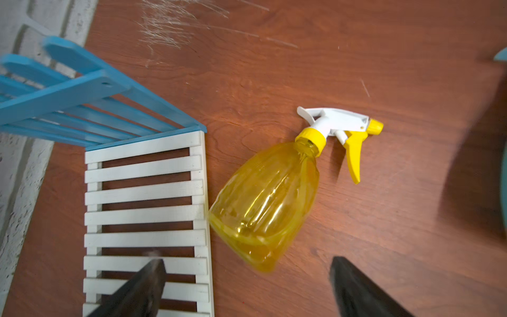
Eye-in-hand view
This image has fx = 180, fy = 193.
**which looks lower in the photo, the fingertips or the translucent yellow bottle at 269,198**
The fingertips are lower in the photo.

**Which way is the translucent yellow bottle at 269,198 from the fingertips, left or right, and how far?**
Approximately 2cm right.

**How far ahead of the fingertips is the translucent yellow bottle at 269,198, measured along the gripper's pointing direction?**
Around 7cm to go.

